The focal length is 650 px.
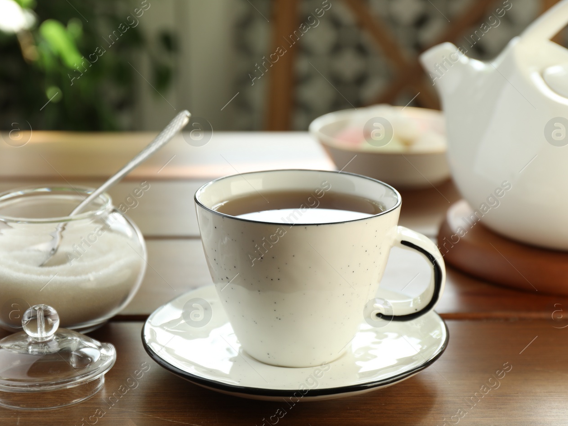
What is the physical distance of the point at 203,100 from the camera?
2.17 m

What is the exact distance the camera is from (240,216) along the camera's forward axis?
402mm

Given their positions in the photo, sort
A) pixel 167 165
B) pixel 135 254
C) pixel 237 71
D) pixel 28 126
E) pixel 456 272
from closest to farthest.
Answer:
pixel 135 254, pixel 456 272, pixel 167 165, pixel 28 126, pixel 237 71

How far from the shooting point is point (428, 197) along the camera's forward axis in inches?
30.4

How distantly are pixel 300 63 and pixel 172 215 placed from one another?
4.85ft

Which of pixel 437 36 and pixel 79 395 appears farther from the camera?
pixel 437 36

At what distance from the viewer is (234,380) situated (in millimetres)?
362

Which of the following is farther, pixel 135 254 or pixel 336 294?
pixel 135 254

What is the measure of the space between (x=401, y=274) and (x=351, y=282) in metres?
0.18

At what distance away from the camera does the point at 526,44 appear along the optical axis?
0.57m

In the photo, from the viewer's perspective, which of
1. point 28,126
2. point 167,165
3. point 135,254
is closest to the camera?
point 135,254

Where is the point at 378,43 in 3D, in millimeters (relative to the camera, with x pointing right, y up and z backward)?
(260, 466, -1786)

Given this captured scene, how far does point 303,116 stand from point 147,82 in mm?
518

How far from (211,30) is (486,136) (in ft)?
5.56

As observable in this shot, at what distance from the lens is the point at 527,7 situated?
189 cm

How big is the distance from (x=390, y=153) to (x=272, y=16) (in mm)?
1392

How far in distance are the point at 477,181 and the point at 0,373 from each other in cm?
40

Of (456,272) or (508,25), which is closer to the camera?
(456,272)

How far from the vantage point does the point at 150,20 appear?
2.08m

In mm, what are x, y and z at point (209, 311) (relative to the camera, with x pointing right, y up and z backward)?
(-53, -70, -456)

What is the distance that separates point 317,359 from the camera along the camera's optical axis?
1.28ft

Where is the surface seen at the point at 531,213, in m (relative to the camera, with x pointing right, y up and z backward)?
(0.20, 0.00, -0.53)

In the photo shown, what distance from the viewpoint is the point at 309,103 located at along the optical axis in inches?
83.9
